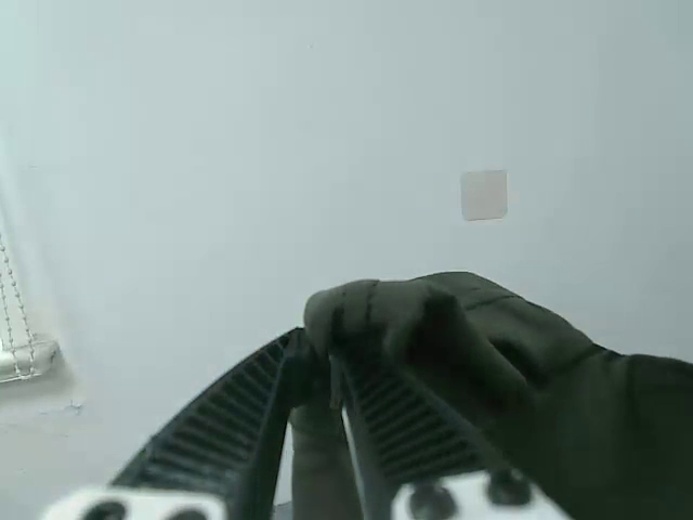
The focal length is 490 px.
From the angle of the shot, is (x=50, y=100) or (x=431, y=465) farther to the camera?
(x=50, y=100)

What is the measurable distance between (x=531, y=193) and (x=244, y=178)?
14.17 inches

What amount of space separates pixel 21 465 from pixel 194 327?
27.9cm

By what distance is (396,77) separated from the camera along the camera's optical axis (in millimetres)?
580

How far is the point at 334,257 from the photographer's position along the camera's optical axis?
60.6 cm

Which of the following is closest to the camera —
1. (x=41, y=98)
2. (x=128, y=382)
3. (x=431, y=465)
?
(x=431, y=465)

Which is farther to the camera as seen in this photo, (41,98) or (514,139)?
(514,139)

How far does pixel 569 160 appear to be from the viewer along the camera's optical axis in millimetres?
620

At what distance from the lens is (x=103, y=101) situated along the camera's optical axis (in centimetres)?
53.9

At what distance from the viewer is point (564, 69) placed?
0.603 meters

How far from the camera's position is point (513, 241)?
2.078 feet

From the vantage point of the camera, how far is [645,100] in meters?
0.611

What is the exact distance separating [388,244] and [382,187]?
0.071 meters

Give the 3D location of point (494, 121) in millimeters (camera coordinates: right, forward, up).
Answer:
(186, 608, 174)

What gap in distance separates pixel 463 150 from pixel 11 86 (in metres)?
0.517

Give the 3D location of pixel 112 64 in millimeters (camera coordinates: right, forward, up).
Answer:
(-254, 534, 215)

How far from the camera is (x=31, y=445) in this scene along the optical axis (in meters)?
0.602

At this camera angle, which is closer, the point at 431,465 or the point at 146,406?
the point at 431,465

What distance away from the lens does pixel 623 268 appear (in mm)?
643

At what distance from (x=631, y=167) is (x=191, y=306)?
0.578 m

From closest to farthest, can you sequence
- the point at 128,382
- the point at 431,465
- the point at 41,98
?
the point at 431,465, the point at 41,98, the point at 128,382

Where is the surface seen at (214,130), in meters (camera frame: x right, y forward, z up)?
(-0.149, 0.560, 0.150)

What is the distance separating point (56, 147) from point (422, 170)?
0.420 metres
